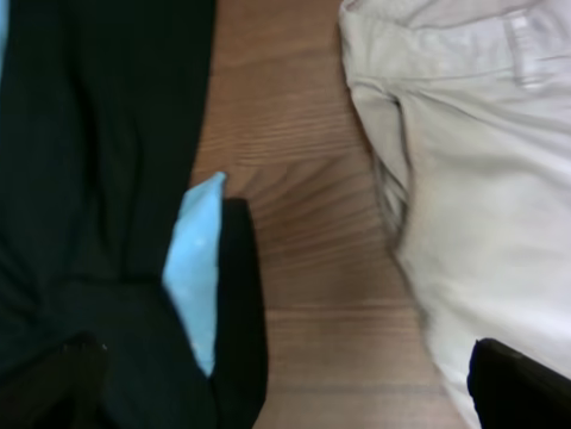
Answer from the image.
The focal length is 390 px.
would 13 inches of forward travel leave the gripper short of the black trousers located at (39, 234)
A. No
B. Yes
A
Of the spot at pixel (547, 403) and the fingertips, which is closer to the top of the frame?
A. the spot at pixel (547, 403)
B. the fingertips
B
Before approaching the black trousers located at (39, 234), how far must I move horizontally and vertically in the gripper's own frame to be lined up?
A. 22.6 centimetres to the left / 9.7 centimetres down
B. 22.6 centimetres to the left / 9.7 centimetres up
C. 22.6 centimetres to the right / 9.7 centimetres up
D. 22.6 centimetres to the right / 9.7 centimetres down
A
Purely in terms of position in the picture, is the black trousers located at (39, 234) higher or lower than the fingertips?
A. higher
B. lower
A
